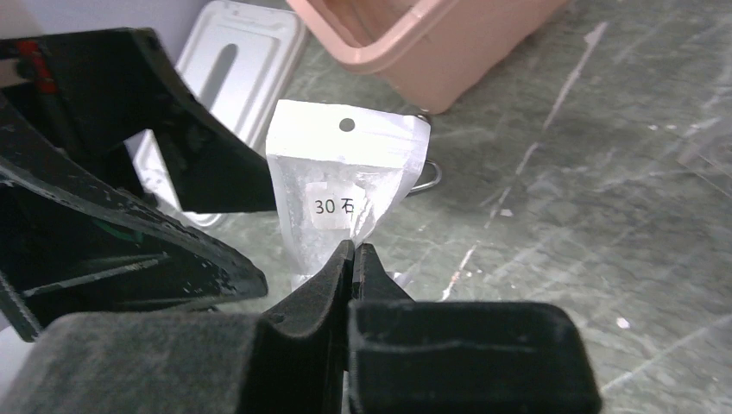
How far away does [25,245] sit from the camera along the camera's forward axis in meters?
0.127

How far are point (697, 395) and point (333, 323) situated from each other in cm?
28.8

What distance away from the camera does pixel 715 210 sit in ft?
0.821

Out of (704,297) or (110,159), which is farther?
(704,297)

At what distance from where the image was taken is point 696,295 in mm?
246

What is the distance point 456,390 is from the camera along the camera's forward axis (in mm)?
30

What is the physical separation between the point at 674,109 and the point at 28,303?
1.261 ft

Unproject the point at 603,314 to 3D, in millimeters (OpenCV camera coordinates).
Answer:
(166, 79, 267)

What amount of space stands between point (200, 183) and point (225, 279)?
86 millimetres

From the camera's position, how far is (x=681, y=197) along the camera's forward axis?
0.260m

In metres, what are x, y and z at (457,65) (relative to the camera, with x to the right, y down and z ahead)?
(0.065, -0.106, 0.286)

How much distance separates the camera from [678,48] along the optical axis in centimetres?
27.8

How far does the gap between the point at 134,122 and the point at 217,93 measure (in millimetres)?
333

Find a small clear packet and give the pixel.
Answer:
[344,172]

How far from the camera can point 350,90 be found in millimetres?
412

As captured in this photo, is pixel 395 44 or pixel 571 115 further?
pixel 571 115

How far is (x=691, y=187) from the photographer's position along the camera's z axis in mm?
258

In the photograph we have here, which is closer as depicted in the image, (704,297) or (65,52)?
(65,52)
